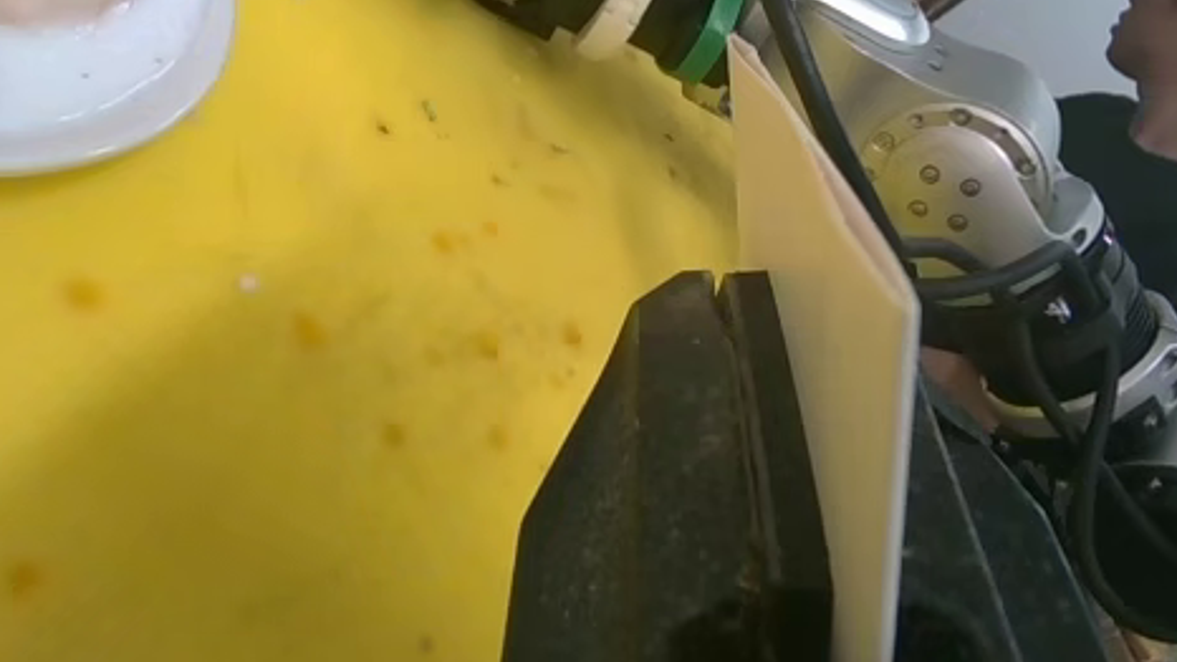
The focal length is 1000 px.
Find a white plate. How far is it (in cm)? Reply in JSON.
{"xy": [71, 94], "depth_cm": 14.0}
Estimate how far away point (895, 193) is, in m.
0.273
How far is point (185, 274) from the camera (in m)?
0.150
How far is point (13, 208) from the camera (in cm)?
13.5
